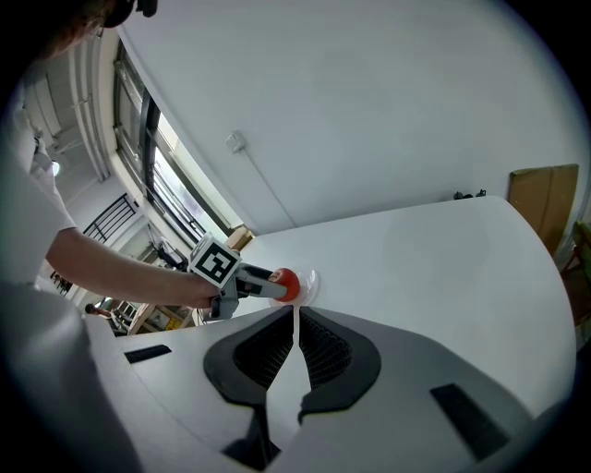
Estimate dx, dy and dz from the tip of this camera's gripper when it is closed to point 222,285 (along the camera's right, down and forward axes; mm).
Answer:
(-119, 27, 104)

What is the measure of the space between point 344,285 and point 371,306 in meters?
0.07

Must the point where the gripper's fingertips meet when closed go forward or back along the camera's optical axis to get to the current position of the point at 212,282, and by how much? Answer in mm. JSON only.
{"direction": "forward", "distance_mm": 98}

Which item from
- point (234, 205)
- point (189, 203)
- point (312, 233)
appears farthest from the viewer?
point (189, 203)

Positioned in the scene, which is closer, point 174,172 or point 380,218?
point 380,218

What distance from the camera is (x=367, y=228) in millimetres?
374

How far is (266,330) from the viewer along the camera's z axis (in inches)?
2.68

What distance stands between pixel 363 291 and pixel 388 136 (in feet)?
1.50

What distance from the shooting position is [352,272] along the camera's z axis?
0.30m

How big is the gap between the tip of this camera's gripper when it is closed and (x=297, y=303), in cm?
22.5

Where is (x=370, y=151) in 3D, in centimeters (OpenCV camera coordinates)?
(24.2, -28.5, 38.7)

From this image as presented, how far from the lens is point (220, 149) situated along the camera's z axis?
22.81 inches

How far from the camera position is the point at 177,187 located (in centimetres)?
143.8

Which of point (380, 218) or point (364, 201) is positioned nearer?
point (380, 218)

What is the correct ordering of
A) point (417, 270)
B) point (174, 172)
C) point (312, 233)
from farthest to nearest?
point (174, 172), point (312, 233), point (417, 270)

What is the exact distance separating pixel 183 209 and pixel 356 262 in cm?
236.8

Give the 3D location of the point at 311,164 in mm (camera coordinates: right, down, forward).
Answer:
(55, -277, 498)

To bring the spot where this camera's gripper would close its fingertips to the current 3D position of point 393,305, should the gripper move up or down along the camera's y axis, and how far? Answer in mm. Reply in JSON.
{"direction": "down", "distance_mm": 61}

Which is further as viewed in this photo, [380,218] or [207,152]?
[207,152]

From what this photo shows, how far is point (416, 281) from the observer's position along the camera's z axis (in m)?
0.20

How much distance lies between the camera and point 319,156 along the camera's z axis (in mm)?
466

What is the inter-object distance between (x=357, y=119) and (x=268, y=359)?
21.87 inches

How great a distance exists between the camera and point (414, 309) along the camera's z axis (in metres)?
0.17

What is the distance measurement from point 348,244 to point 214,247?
0.32 metres

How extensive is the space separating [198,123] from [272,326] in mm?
915

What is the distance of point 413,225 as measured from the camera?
285 mm

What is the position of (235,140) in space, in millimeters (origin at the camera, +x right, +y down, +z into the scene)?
(-272, -422, 510)
